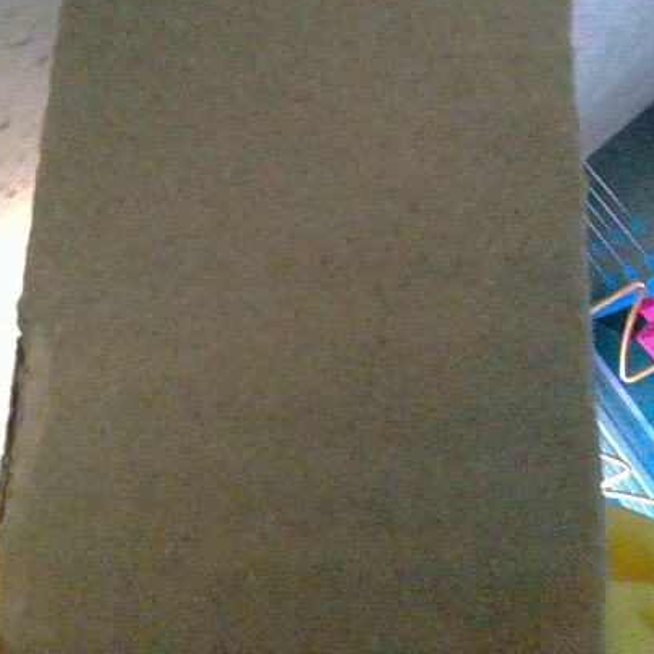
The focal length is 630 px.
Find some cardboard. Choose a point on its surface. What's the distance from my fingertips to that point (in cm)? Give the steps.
Where the fingertips would meet: pixel (277, 496), depth ≈ 9.3 cm
Cardboard: pixel (301, 282), depth ≈ 5.7 cm
Forward = object depth − fingertip depth = 5.7 − 9.3 = -3.6 cm
Right of the fingertips ≈ 0.2 cm
Down from the fingertips ≈ -3.3 cm
Distance = √(forward² + right² + down²) = √((-3.6)² + 0.2² + (-3.3)²) = 4.9 cm
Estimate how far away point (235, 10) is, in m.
0.063
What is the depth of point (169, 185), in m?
0.059
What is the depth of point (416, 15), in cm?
6.2
